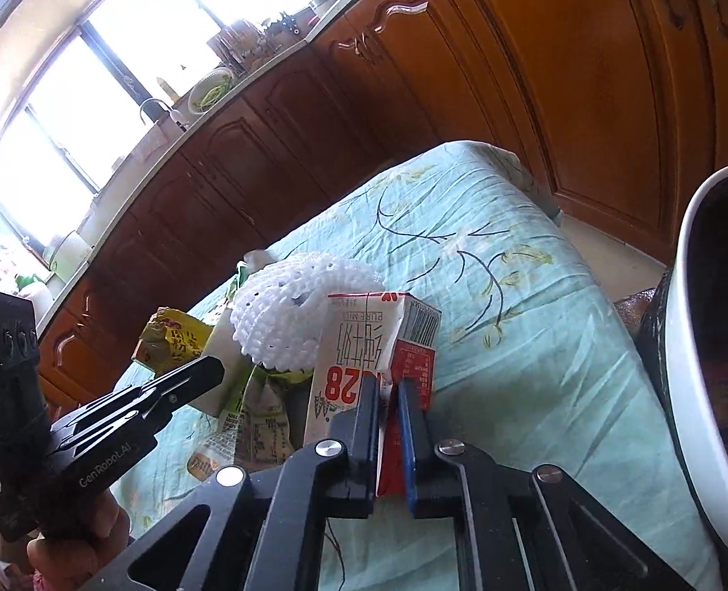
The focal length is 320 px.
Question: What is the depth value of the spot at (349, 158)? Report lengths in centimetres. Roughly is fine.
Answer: 138

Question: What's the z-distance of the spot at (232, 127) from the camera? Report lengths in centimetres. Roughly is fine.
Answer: 113

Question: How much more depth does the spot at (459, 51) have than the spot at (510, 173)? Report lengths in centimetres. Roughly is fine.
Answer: 24

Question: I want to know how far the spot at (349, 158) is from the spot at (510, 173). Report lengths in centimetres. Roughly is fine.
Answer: 123

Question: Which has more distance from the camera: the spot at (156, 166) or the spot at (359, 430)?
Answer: spot at (156, 166)

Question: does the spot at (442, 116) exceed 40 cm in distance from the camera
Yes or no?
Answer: Yes.

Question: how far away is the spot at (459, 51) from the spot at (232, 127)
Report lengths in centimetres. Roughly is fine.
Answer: 98

